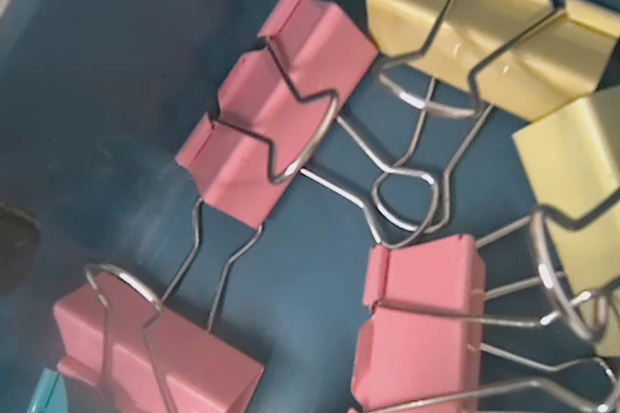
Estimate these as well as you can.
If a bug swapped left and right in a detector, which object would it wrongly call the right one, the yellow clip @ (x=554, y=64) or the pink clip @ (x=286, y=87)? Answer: the pink clip
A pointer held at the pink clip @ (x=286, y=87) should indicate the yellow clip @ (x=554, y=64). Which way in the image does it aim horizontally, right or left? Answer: right
